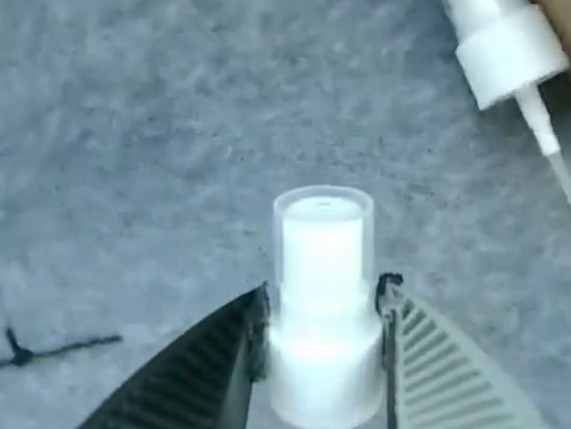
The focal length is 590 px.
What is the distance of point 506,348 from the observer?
0.17 metres

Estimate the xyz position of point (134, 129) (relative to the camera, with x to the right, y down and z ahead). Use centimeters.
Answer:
(-4.4, -2.5, 17.4)

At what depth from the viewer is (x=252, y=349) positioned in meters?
0.12

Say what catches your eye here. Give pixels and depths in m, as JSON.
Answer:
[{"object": "grey bench", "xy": [87, 101], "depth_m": 0.175}]

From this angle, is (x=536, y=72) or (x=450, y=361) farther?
(x=536, y=72)

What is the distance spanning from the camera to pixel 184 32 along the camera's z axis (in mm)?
166

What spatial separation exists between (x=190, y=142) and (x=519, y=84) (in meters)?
0.09

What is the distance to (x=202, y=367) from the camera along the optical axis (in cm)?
10.5

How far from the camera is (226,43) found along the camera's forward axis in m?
0.17

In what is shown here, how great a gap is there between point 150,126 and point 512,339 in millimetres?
123

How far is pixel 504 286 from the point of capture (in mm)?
169

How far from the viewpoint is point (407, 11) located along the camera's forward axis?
156 millimetres

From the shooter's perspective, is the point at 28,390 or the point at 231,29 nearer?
the point at 231,29

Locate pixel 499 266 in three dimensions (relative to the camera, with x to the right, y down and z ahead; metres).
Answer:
(0.061, 0.015, 0.168)

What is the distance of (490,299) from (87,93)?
0.430 ft

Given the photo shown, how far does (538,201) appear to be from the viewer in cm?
16.2

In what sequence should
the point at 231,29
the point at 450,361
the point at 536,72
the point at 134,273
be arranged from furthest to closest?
the point at 134,273, the point at 231,29, the point at 536,72, the point at 450,361

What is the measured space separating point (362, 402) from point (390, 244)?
0.198 ft
